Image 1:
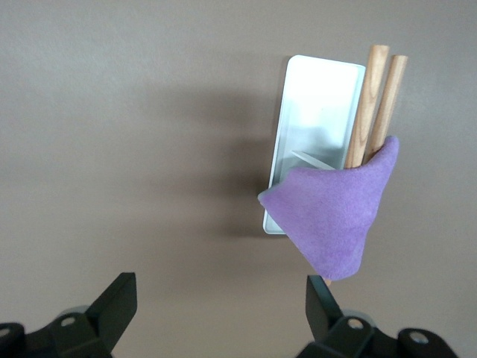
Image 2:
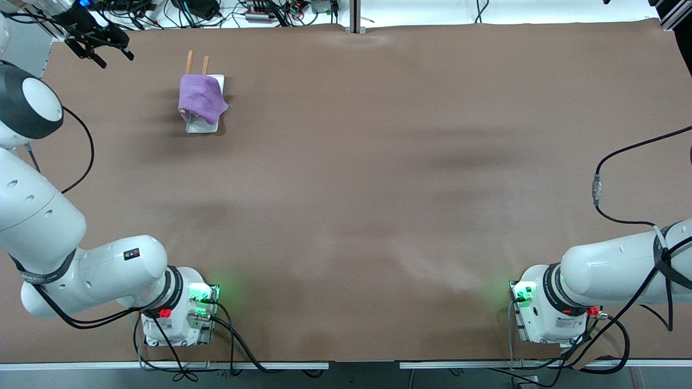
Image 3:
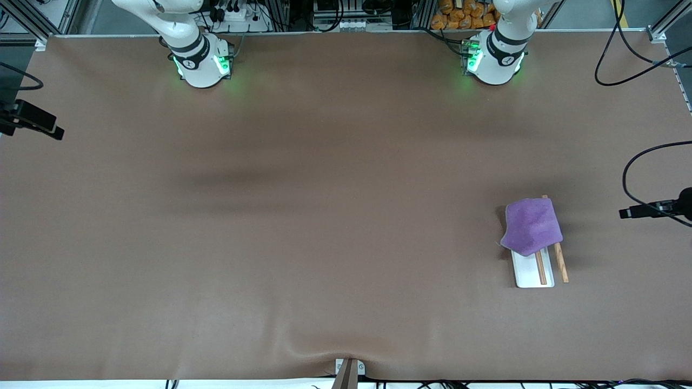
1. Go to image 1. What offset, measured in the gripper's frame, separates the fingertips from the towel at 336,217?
right by 0.104 m, up by 0.017 m and forward by 0.121 m
